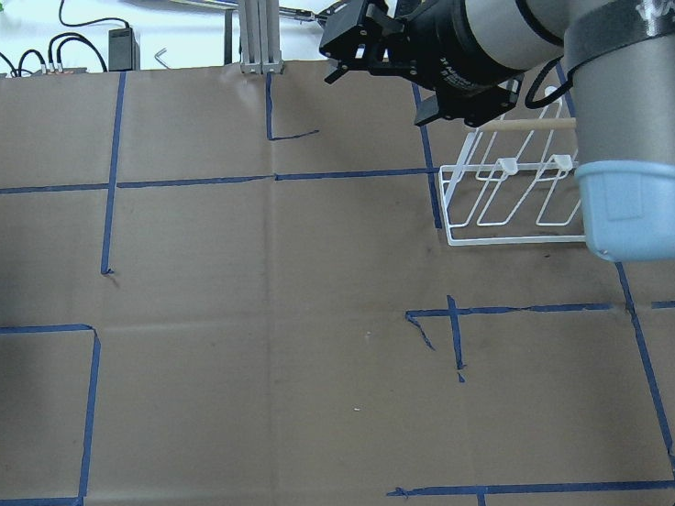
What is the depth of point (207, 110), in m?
1.044
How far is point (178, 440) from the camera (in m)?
0.822
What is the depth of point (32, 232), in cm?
96.8
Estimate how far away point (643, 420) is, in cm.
80.1
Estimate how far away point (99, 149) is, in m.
1.030
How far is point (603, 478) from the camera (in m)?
0.774
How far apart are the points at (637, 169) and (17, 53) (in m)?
1.210
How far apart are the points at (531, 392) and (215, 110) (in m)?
0.646
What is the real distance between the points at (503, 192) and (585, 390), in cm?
31.1
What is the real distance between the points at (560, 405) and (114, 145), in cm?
76.1
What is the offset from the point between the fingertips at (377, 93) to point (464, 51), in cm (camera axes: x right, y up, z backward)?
2.5, -3.3, 15.8
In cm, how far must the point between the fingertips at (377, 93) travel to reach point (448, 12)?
16.5
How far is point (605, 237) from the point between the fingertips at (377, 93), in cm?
30.2
